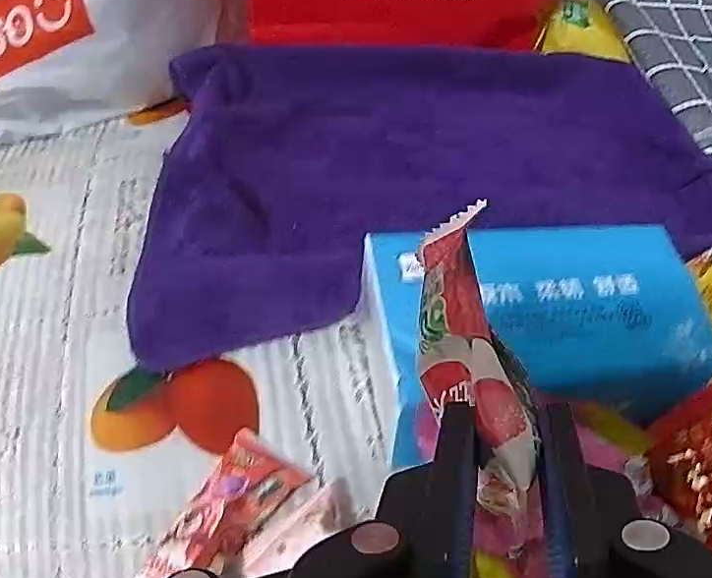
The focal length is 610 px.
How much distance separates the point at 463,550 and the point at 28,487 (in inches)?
9.53

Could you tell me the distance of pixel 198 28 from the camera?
1.290ft

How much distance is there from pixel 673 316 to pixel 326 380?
6.41 inches

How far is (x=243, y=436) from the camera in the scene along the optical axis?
26.2 cm

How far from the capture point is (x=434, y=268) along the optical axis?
126mm

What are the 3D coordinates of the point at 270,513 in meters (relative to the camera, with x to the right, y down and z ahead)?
(-0.038, 0.091, 0.237)

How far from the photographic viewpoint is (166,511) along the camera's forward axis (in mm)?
240

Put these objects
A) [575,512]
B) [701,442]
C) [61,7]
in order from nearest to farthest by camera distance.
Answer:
[575,512]
[701,442]
[61,7]

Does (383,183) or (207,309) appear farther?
(383,183)

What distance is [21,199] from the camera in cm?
35.0

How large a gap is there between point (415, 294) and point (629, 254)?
0.354ft

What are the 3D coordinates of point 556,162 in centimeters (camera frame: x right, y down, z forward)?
(13.7, -8.8, 39.6)

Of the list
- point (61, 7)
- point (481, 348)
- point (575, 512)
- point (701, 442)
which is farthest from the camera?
point (61, 7)

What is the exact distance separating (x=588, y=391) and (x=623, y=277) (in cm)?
6.0

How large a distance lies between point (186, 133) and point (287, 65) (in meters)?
0.105

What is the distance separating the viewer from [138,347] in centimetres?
27.8

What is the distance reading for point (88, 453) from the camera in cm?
25.3

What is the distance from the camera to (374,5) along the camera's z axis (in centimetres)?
39.9

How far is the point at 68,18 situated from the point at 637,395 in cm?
38.1

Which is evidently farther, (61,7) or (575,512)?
(61,7)

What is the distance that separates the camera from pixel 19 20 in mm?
314

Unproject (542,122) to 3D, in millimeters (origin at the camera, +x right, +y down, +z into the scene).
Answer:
(135, -125, 423)

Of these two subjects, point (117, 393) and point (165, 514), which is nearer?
point (165, 514)
